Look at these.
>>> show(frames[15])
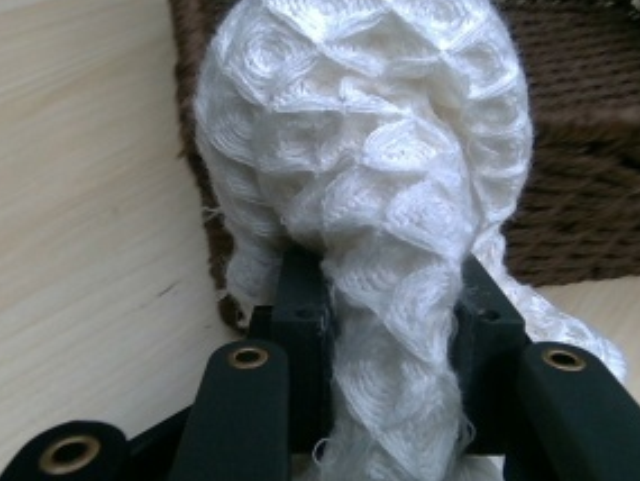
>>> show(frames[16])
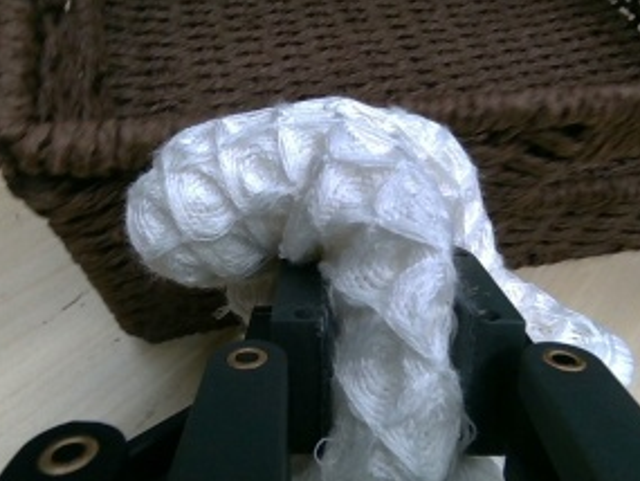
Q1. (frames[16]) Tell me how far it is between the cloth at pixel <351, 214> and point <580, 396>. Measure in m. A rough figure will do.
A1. roughly 0.04 m

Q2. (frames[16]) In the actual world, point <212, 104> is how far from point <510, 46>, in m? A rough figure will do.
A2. They're about 0.21 m apart.

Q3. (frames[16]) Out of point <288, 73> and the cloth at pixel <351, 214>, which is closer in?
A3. Going with the cloth at pixel <351, 214>.

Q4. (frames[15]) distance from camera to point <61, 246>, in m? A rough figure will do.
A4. Around 0.23 m.

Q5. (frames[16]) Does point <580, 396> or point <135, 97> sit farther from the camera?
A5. Point <135, 97> is further away.

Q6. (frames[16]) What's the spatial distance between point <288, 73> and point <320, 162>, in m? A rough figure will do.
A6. The distance is about 0.23 m.

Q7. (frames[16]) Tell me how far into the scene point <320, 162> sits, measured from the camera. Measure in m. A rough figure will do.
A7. About 0.08 m from the camera.

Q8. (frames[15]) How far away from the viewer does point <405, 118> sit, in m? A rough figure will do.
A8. Estimated at 0.08 m.

